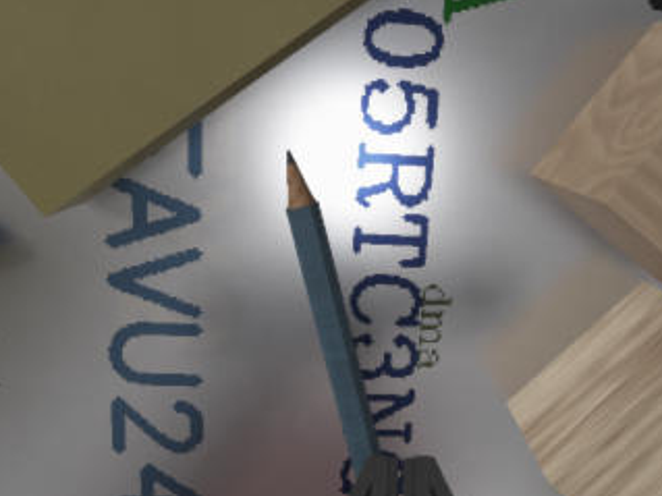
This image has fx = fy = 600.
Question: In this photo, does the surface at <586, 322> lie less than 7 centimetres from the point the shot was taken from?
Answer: nope

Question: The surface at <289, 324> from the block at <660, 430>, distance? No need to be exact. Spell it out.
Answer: nine centimetres

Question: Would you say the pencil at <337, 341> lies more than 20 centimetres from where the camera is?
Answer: nope

